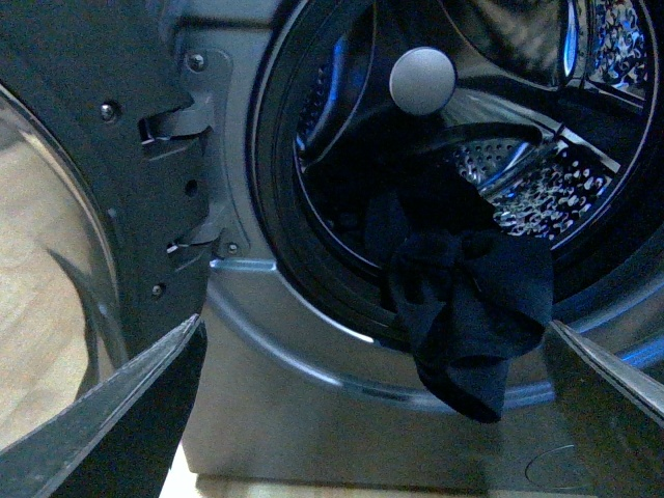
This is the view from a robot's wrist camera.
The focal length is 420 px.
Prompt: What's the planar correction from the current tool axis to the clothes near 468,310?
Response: Right: 11.7 cm / down: 17.0 cm

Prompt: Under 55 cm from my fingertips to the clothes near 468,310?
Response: Yes

